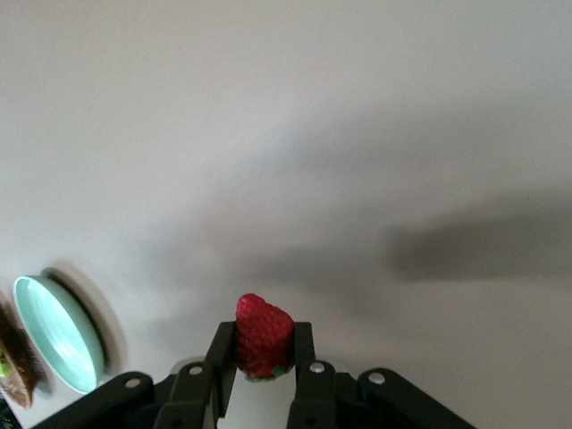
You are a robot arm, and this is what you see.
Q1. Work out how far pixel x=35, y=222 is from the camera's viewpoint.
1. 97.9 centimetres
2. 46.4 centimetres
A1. 2

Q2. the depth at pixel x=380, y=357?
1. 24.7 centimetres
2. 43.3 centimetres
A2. 1

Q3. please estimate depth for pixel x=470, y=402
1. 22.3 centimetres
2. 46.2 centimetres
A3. 1

